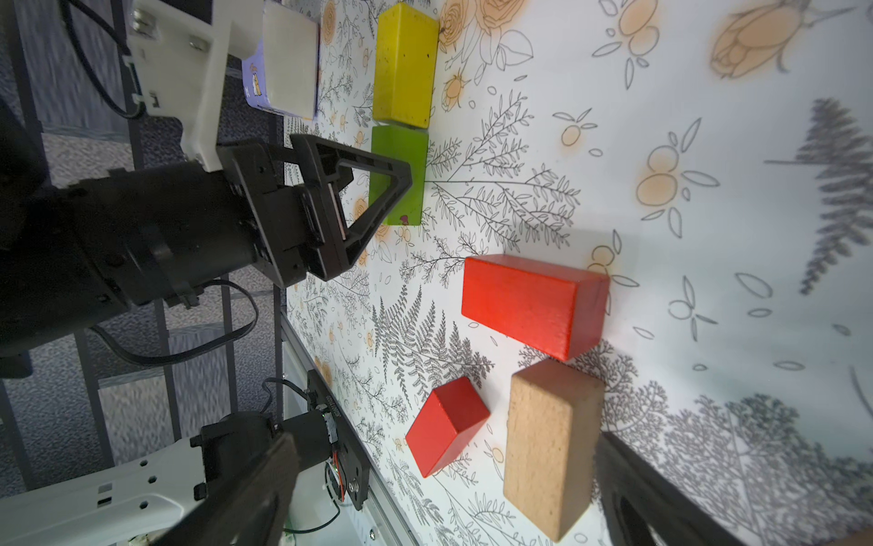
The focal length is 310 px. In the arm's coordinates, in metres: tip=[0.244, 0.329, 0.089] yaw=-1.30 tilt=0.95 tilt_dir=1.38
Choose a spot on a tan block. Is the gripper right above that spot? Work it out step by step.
Tan block: pixel (550, 448)
Spot straight below the gripper: (538, 398)
Gap right in the image ≈ 0.005 m
Gap up in the image ≈ -0.018 m
Image right, in the arm's axes = (cos(yaw), sin(yaw)) = (cos(-1.30), sin(-1.30)) = (0.267, -0.964)
Image up, in the arm's axes = (-sin(yaw), cos(yaw)) = (0.964, 0.267)
Move = gap right * image right + gap up * image up = 0.005 * (0.267, -0.964) + (-0.018) * (0.964, 0.267) = (-0.016, -0.010) m
Goal = tip + move = (0.244, 0.329) + (-0.016, -0.010) = (0.228, 0.319) m
Distance to move = sqrt((-0.016)^2 + (-0.010)^2) = 0.019 m
Lined up (within 0.02 m)? 0.019 < 0.02, so yes
